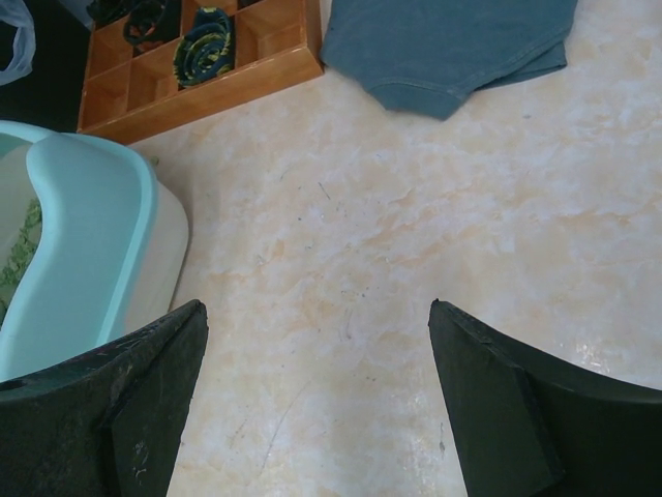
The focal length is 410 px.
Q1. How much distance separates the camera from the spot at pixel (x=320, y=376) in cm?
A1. 37.7 centimeters

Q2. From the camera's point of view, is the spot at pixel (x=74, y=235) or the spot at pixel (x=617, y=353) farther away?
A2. the spot at pixel (x=74, y=235)

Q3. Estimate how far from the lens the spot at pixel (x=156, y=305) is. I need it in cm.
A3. 43.1 centimeters

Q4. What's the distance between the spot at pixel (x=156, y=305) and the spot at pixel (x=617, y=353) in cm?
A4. 41.9 centimeters

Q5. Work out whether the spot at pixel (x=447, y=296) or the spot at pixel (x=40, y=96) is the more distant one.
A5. the spot at pixel (x=40, y=96)

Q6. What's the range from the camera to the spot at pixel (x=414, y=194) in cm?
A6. 38.4 centimeters

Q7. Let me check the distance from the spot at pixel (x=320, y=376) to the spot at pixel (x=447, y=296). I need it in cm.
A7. 13.7 centimeters

